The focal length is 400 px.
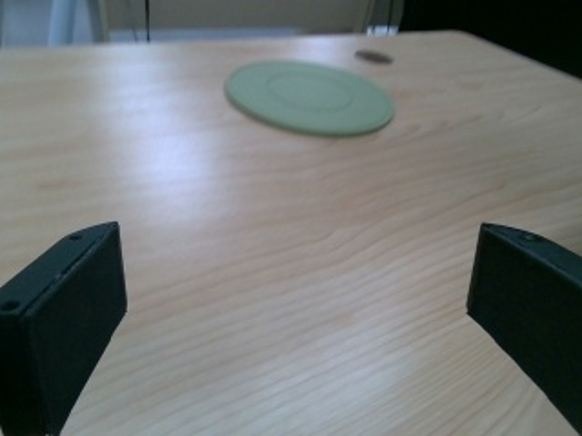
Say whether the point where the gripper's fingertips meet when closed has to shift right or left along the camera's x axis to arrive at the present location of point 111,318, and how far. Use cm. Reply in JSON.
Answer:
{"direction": "left", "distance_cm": 4.2}

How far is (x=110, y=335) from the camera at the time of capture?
0.086m

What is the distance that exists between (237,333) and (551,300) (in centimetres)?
12.7

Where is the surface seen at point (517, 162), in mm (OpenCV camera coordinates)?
(187, -46, 340)

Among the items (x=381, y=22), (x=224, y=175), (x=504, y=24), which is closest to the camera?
(x=224, y=175)

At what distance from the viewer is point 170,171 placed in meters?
0.255

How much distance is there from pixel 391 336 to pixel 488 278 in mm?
101

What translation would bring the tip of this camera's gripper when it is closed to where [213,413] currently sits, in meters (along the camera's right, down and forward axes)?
(-0.031, 0.067, 0.033)

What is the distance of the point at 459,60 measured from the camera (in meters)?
0.536

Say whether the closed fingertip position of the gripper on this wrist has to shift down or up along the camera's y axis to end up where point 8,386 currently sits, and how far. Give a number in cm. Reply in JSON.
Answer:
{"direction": "down", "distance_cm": 2.0}

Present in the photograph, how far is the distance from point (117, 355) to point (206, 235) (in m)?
0.080

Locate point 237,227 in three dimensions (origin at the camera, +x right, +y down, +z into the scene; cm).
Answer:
(-3.1, 0.6, 22.6)

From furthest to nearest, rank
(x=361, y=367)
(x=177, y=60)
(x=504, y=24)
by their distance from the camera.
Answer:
(x=504, y=24) → (x=177, y=60) → (x=361, y=367)

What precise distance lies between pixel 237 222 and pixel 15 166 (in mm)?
146

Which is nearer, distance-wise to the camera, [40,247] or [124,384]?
[124,384]

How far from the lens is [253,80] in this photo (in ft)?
1.235

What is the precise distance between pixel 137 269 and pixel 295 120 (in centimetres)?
19.0

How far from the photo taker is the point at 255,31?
5.291ft

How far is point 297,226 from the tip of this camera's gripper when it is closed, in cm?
12.2

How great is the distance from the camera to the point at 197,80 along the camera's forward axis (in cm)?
37.0

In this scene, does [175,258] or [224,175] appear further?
[224,175]

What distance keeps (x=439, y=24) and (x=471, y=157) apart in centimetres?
124.9

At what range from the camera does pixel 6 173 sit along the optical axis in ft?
0.747

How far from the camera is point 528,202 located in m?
0.296

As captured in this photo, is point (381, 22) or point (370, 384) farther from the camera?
point (381, 22)

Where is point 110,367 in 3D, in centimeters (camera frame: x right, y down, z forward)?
(-7.2, 6.0, 15.2)

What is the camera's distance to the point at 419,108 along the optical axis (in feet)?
1.305
